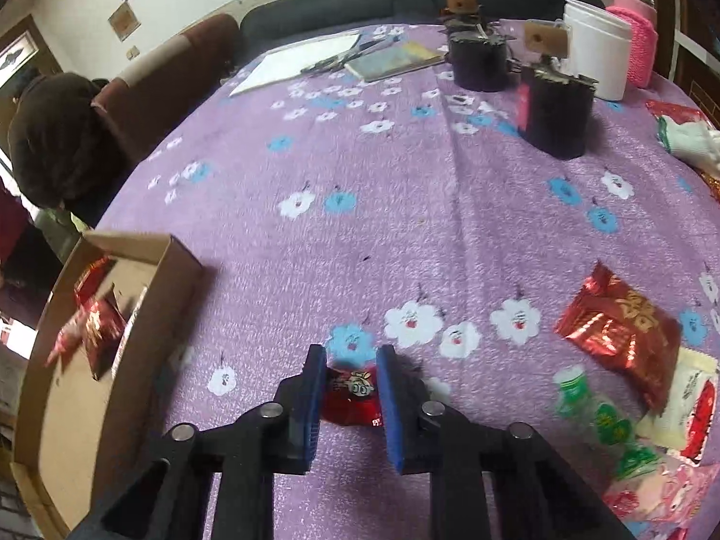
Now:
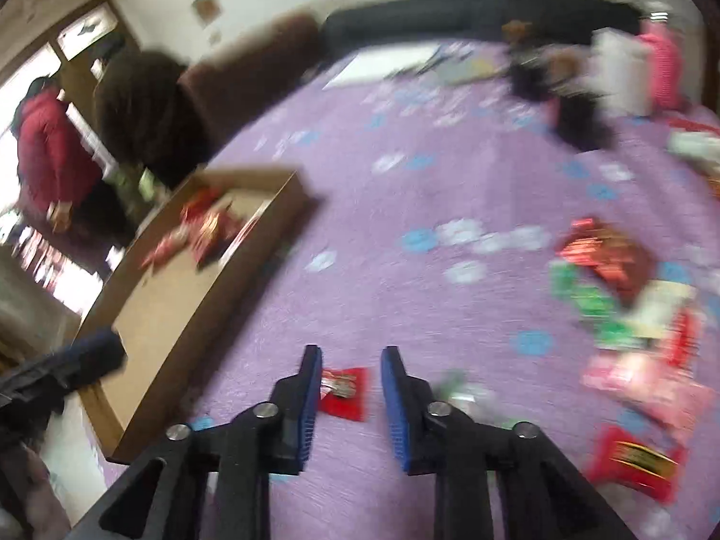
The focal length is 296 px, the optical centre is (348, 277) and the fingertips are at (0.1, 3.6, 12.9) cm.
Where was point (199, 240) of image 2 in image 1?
[88, 339]
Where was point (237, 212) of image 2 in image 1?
[123, 297]
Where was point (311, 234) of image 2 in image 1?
[206, 334]
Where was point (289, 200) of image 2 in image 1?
[175, 277]
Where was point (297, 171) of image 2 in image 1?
[171, 239]
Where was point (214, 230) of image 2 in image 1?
[98, 328]
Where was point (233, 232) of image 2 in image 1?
[120, 328]
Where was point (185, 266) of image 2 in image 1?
[86, 368]
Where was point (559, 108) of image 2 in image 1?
[527, 100]
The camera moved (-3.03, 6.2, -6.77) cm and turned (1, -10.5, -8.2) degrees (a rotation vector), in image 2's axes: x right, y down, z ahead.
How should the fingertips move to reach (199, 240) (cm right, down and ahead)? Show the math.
Match in image 1: (88, 339)
Lens distortion: too large to triangulate
Estimated depth ≈ 26.4 cm
Right of the camera ≈ -14.7 cm
Down from the camera ≈ -3.6 cm
Offset = (right, down, depth) − fingertips = (-14.7, -3.6, 26.4) − (0.1, 3.6, 12.9) = (-14.8, -7.2, 13.5) cm
Between the fingers? no
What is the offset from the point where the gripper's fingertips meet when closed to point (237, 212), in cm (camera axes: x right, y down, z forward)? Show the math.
Match in image 1: (123, 297)
Lens distortion: large, but it has little effect on this depth
Without the rotation = (123, 297) rotated by (-1, 10.5, 8.2) degrees = (198, 275)
Disparity in y = 275 − 212 = 63 px
Pixels from centre = 275 − 277 = -2 px
Depth = (focal length × move down − pixels from centre × move ahead) / disparity = (296 × 6.2 − (-2) × (-6.77)) / 63 = (1835.2 − 13.54) / 63 = 1821.66 / 63 = 28.9 cm
Right of the camera ≈ -11.7 cm
Down from the camera ≈ -6.8 cm
Offset = (right, down, depth) − fingertips = (-11.7, -6.8, 28.9) − (0.1, 3.6, 12.9) = (-11.8, -10.4, 16.0) cm
Between the fingers? no
